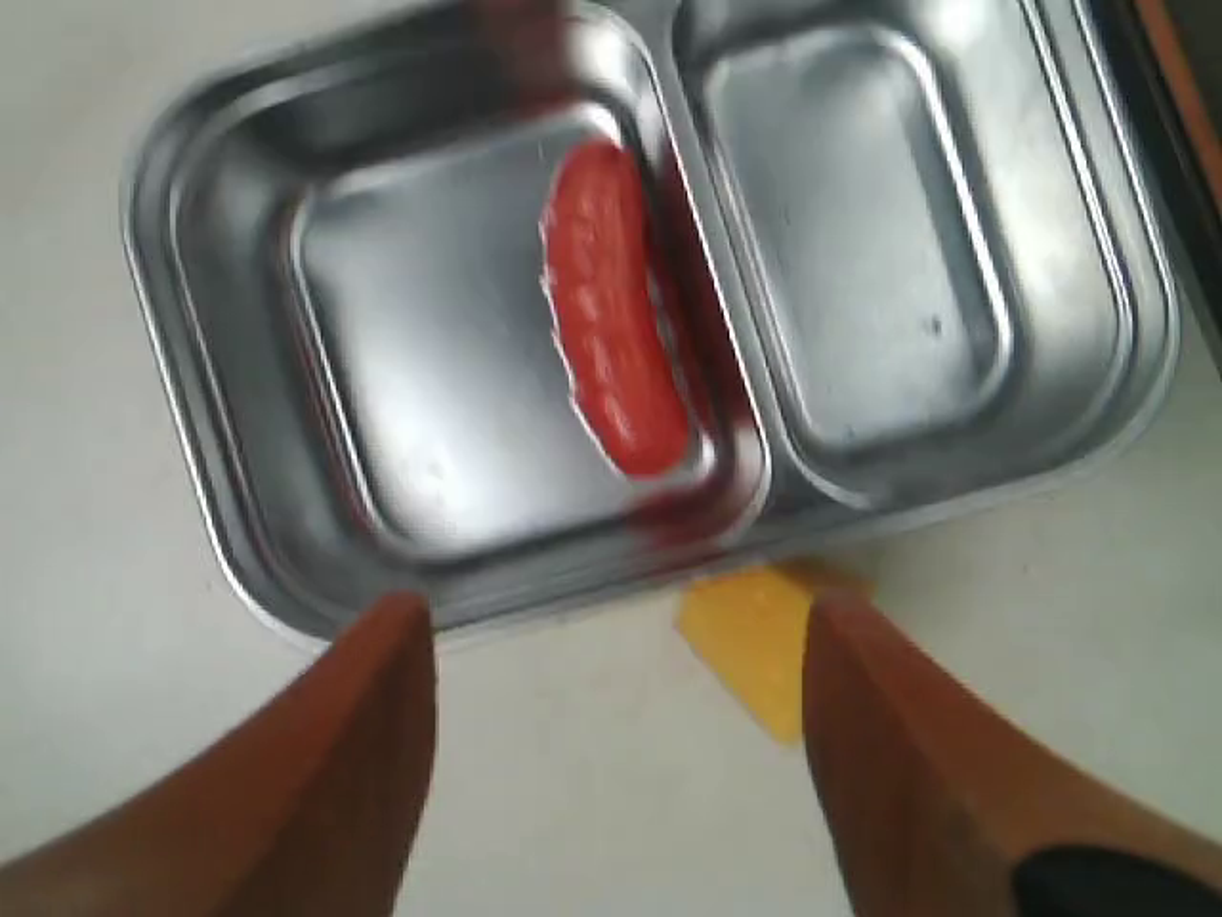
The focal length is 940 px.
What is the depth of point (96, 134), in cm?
28.3
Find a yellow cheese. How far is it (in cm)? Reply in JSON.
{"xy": [739, 619], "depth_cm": 25.3}
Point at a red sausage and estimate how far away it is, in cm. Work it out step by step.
Location: (625, 396)
Opposite edges: (576, 149), (641, 475)
Size in pixels = √((641 − 576)² + (475 − 149)²) = 332 px
Real size ≈ 8.9 cm
Distance = focal length × real size ÷ size in pixels = 940 × 8.9 ÷ 332 = 25.2 cm
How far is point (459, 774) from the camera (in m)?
0.277
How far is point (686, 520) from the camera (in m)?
0.257
